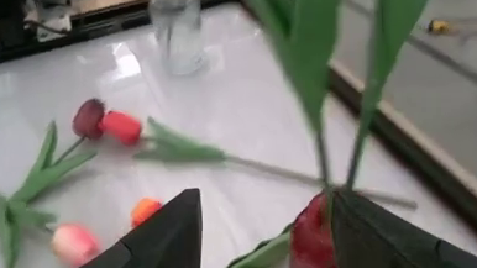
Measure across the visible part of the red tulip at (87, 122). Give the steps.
Actual size ~ 4.3 cm
Endpoints: (86, 137), (91, 99)
Size in the image = sqrt((91 - 86)**2 + (137 - 99)**2) = 38 px
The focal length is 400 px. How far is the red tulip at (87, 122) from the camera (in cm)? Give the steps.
Depth = focal length * actual size / size in the image = 400 * 4.3 / 38 = 45.3 cm
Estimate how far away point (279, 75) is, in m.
0.533
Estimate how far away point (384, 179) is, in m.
0.388
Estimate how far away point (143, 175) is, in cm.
41.8
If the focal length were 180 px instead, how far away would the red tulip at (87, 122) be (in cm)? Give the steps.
Depth = focal length * actual size / size in the image = 180 * 4.3 / 38 = 20.4 cm
